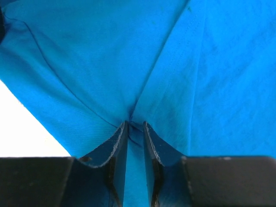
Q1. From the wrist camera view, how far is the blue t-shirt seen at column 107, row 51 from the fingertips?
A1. around 7.0 centimetres

